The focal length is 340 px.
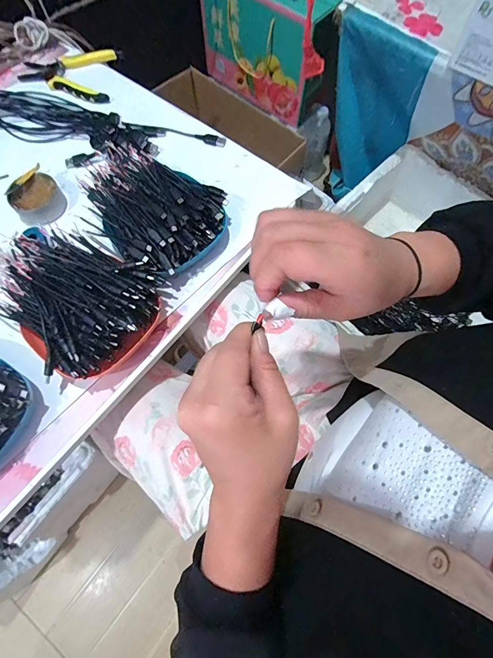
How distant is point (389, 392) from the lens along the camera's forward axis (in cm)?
28.9

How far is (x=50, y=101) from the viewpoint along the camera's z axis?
55.6 cm

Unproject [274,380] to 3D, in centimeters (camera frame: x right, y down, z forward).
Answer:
(1.9, 3.4, 22.1)

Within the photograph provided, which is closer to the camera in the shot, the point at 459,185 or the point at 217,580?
the point at 217,580

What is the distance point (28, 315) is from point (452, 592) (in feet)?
1.408

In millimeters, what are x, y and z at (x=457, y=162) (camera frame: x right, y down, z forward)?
(432, -339, 699)

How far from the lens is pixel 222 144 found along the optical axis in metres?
0.521

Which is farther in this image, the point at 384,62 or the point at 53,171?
the point at 384,62

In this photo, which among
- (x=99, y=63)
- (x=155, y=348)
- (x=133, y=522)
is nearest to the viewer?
(x=155, y=348)

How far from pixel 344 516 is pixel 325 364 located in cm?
23.8

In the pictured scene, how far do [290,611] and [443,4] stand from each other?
90.5 cm

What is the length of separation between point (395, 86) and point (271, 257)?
671 millimetres

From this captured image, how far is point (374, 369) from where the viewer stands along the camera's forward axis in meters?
0.368

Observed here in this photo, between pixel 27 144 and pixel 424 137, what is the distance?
729mm

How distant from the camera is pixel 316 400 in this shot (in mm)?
425

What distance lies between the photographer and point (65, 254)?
0.389m

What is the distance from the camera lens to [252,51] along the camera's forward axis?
83.9 cm

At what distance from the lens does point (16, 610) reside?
74.0 cm

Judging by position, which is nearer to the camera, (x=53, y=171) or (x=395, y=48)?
(x=53, y=171)

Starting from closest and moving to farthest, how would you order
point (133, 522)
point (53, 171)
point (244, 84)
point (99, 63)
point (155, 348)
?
point (155, 348) < point (53, 171) < point (99, 63) < point (133, 522) < point (244, 84)

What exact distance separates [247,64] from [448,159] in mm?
541

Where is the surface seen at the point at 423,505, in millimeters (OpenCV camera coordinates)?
(112, 112, 212)

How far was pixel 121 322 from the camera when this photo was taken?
350 mm
